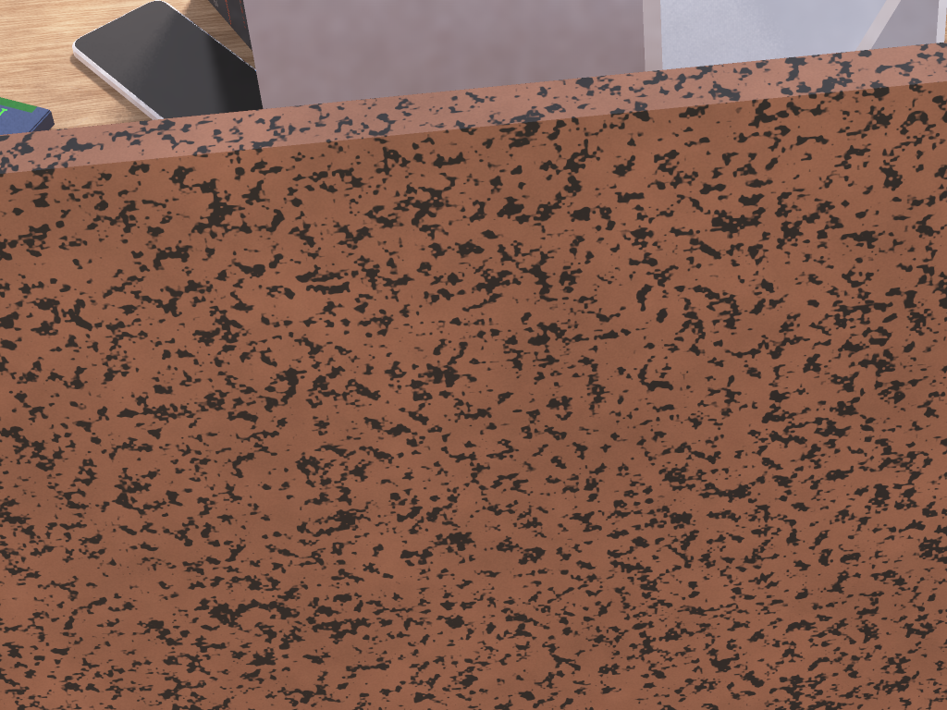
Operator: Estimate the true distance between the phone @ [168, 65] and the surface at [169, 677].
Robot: 0.67 m
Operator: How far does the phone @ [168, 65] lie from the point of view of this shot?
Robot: 1.50 m
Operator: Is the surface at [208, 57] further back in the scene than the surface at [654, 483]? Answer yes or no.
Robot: yes
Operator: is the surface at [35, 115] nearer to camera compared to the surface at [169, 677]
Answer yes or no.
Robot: no
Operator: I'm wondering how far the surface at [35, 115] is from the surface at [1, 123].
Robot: 0.02 m
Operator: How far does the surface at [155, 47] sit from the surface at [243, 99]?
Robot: 0.09 m
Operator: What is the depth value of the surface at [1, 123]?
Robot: 1.47 m
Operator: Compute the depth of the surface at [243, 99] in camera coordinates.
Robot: 1.47 m
